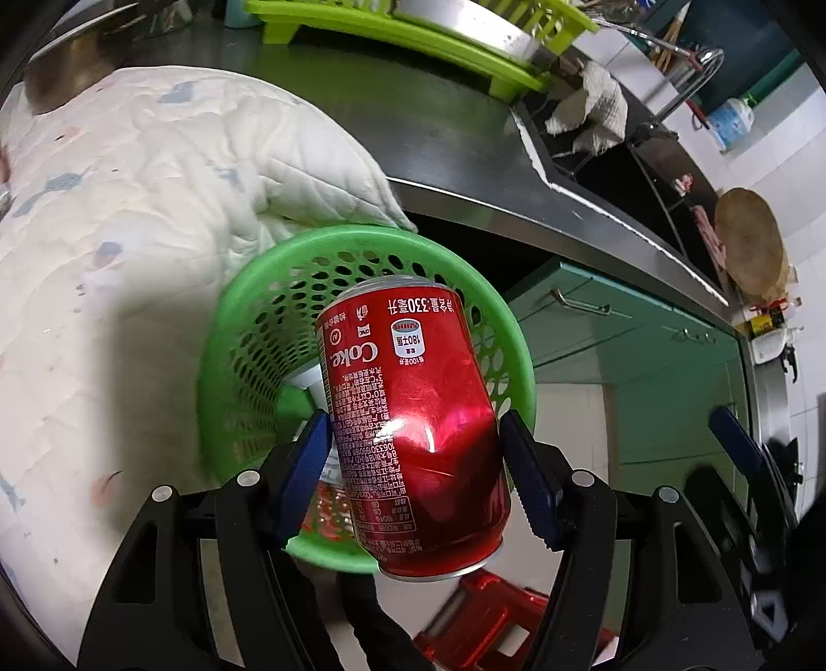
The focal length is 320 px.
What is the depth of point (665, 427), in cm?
89.9
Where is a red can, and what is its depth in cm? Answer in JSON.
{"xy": [414, 420], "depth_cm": 9.7}
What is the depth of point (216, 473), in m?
0.157
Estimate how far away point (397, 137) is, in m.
0.226
